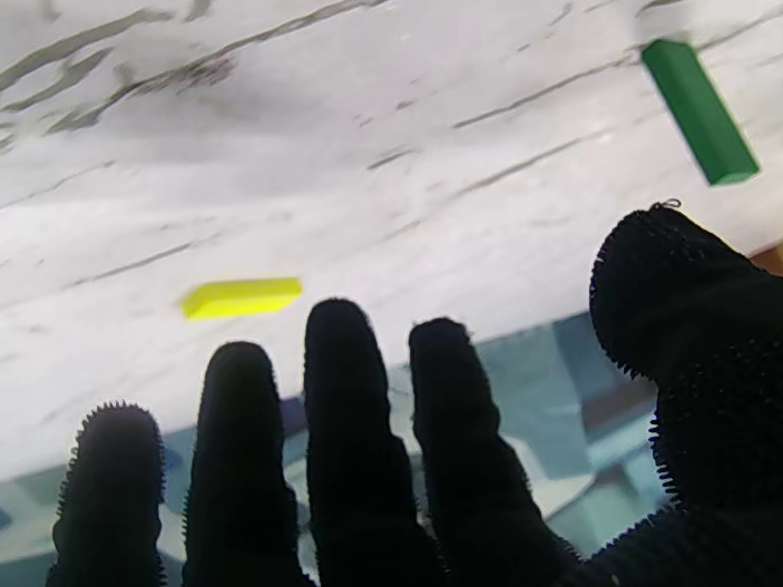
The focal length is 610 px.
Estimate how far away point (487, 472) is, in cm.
12.0
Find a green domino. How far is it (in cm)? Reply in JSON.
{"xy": [727, 162], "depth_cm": 15.5}
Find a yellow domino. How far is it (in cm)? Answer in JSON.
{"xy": [237, 297], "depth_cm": 22.0}
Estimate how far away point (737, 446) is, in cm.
6.0
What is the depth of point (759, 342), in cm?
6.5
